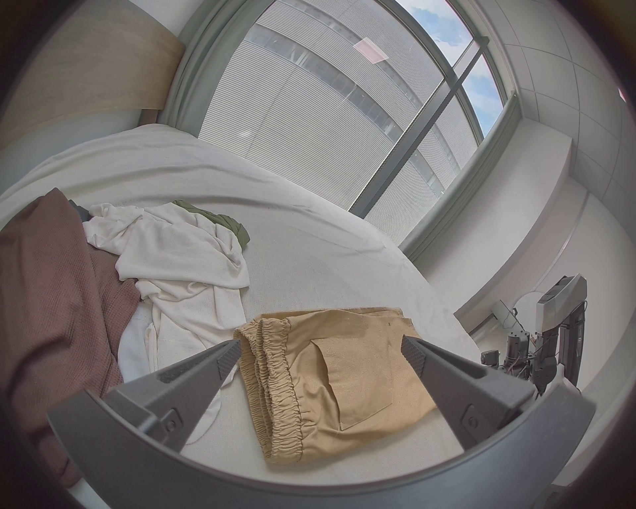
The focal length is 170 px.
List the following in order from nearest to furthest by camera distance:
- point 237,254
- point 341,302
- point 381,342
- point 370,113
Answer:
1. point 237,254
2. point 381,342
3. point 341,302
4. point 370,113

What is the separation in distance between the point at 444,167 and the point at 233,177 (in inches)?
70.48

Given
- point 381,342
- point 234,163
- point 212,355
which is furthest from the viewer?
point 234,163

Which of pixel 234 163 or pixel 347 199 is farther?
pixel 347 199

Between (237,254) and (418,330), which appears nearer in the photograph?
(237,254)

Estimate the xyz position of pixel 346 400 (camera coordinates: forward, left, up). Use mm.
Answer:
(162, -35, -171)

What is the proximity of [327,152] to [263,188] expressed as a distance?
72.0 centimetres

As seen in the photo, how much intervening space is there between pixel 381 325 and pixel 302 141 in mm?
1164

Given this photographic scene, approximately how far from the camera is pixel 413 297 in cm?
66.1

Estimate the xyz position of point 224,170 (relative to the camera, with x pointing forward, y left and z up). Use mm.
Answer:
(567, 359, 325)

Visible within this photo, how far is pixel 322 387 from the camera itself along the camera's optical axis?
166 millimetres

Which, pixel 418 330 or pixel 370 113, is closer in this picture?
pixel 418 330

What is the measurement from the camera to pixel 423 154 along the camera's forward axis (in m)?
1.195

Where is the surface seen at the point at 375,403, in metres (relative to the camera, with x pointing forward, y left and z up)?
(0.182, -0.080, -0.206)

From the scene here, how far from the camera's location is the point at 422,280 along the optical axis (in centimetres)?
104.6

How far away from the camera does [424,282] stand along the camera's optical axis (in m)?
1.046

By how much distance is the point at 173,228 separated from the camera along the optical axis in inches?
7.78

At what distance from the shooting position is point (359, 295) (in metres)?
0.441

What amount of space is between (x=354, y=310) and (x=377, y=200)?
1.264m

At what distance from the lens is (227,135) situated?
0.855 metres

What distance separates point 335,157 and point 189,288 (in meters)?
1.280

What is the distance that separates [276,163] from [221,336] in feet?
3.809

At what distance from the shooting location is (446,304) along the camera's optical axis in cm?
159.0
